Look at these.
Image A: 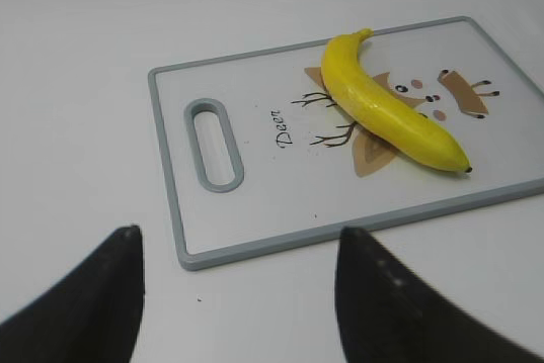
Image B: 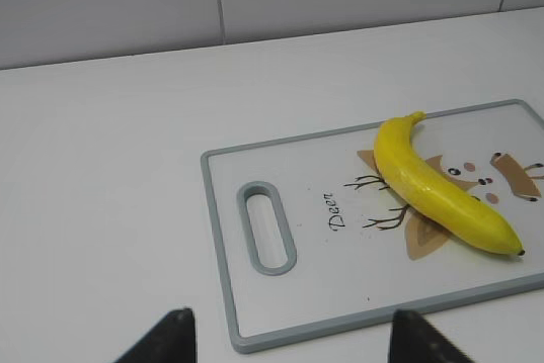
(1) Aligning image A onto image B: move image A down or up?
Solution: down
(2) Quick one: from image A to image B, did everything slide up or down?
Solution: down
